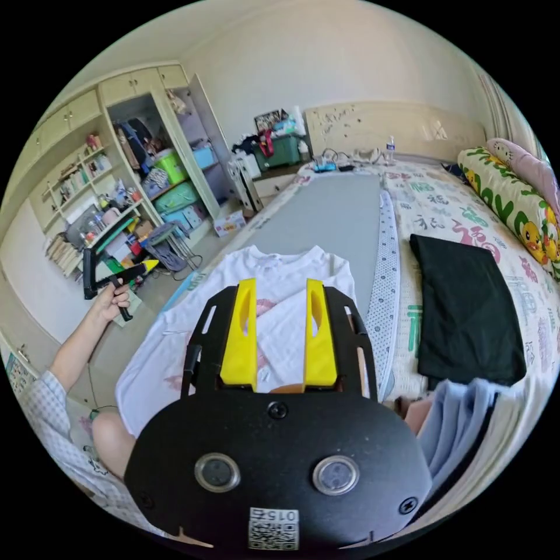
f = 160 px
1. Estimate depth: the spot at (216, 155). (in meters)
around 2.80 m
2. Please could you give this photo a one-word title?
Laundry
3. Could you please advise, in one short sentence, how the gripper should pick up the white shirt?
Pinch the cloth gently by an edge and lift it slowly so it doesn't snag or stretch.
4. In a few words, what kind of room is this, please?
A cluttered bedroom.
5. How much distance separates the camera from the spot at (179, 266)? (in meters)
around 2.46 m
